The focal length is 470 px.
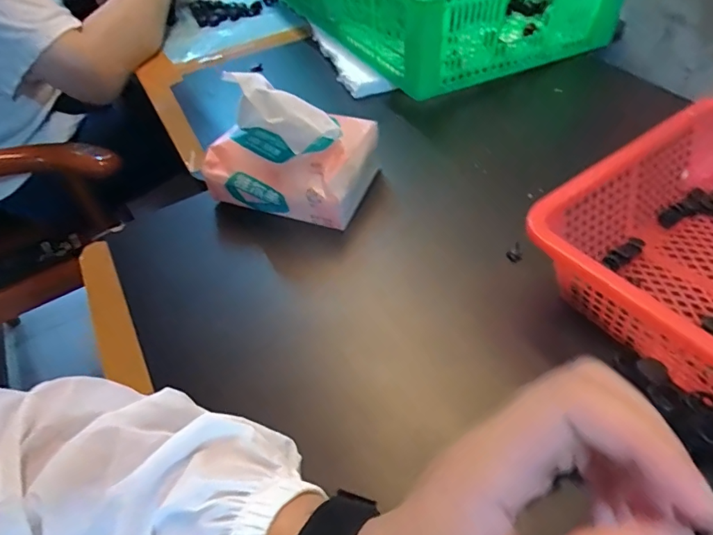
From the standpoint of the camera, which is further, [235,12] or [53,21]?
[235,12]

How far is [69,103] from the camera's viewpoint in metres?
0.74

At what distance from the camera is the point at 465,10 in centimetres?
46.9

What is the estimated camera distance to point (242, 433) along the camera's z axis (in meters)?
0.24

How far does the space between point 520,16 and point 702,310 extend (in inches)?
18.19

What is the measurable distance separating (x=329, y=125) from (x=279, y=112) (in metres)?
0.04

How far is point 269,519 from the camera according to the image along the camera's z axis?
198 mm

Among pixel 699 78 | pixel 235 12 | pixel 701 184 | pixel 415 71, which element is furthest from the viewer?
pixel 235 12

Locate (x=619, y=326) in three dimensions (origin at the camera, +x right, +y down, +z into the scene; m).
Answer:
(0.164, 0.037, 0.294)

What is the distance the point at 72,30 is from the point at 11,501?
574 millimetres

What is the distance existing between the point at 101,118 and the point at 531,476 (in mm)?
867

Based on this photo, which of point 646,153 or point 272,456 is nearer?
point 272,456

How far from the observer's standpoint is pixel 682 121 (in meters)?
0.34

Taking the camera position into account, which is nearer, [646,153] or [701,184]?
[646,153]

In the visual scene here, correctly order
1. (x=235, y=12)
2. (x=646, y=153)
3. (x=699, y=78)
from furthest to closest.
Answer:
(x=235, y=12)
(x=699, y=78)
(x=646, y=153)

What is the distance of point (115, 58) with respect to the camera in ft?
2.39

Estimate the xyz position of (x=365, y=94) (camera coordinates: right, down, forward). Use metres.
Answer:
(0.010, -0.203, 0.555)

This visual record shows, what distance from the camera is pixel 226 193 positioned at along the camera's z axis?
0.43 metres

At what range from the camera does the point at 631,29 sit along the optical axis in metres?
0.62

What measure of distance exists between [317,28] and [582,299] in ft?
1.83

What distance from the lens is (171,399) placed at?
0.843ft

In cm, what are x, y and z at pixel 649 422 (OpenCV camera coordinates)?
(8.2, 4.3, 13.3)

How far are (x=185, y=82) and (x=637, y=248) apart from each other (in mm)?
589
